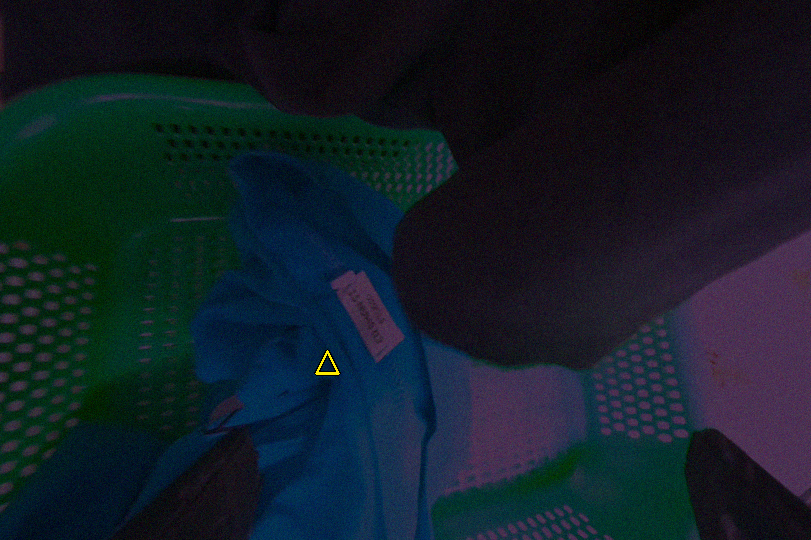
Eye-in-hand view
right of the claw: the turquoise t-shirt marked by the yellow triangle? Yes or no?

no

